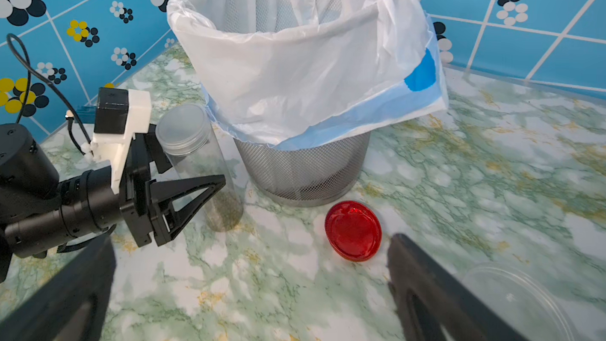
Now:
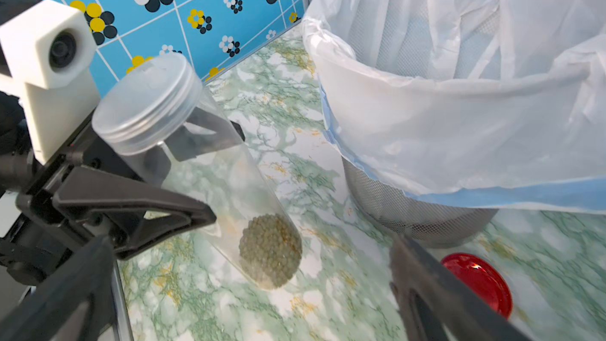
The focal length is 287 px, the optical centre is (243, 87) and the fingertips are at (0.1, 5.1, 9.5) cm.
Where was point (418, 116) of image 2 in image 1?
[266, 69]
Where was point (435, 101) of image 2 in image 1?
[275, 51]
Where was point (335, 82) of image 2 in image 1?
[199, 55]
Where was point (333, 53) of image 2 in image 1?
[190, 25]
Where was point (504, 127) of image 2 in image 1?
[333, 68]
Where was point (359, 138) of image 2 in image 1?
[230, 106]
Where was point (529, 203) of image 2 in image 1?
[359, 127]
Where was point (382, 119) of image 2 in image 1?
[239, 79]
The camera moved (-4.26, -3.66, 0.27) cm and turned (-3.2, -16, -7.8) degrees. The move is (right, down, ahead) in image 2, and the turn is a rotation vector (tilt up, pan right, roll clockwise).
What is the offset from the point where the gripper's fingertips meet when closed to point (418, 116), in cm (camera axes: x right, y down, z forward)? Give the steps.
In image 1: (266, 69)
Lens distortion: small
With the camera's turn undone = (266, 69) rotated by (3.2, 16, 7.8) degrees = (354, 60)
Parallax in x = 354 - 418 = -64 px
Pixels from centre = 354 - 243 = 111 px
Depth = (focal length * move right - pixels from centre * move ahead) / parallax = (287 * (-4.26) - 111 * 0.27) / (-64) = (-1222.62 - 29.97) / (-64) = -1252.59 / (-64) = 19.6 cm
Right of the camera = (x - centre x) * depth / focal length = (418 - 243) * 19.6 / 287 = 12.0 cm
Down from the camera = (y - centre y) * depth / focal length = (116 - 87) * 19.6 / 287 = 2.0 cm
Offset = (right, down, depth) - fingertips = (12.0, 2.0, 19.6) - (0.1, 5.1, 9.5) = (11.9, -3.1, 10.1) cm
Between the fingers? no
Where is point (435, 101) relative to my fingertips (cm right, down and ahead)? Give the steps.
In image 1: (275, 51)
Lens distortion: small
With the camera's turn undone = (275, 51) rotated by (3.2, 16, 7.8) degrees = (368, 42)
Parallax in x = 368 - 435 = -67 px
Pixels from centre = 368 - 243 = 125 px
Depth = (focal length * move right - pixels from centre * move ahead) / parallax = (287 * (-4.26) - 125 * 0.27) / (-67) = (-1222.62 - 33.75) / (-67) = -1256.37 / (-67) = 18.8 cm
Right of the camera = (x - centre x) * depth / focal length = (435 - 243) * 18.8 / 287 = 12.6 cm
Down from the camera = (y - centre y) * depth / focal length = (101 - 87) * 18.8 / 287 = 0.9 cm
Offset = (right, down, depth) - fingertips = (12.6, 0.9, 18.8) - (0.1, 5.1, 9.5) = (12.5, -4.2, 9.3) cm
Between the fingers? no
